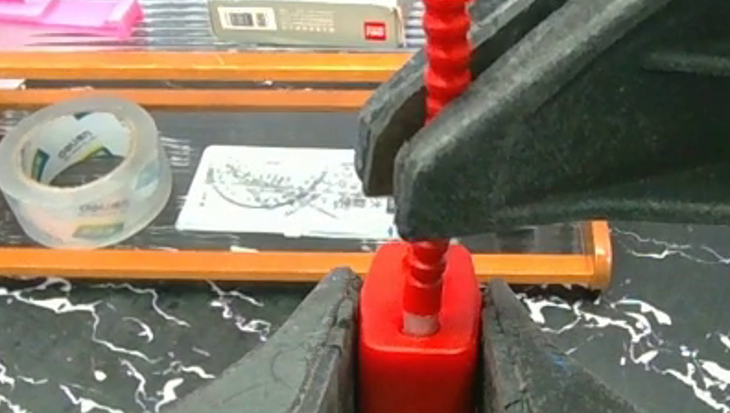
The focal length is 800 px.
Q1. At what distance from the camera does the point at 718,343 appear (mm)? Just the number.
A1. 497

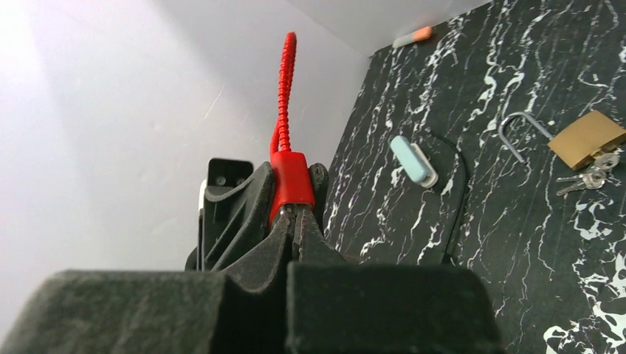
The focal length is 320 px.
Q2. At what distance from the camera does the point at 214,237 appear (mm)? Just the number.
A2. 209

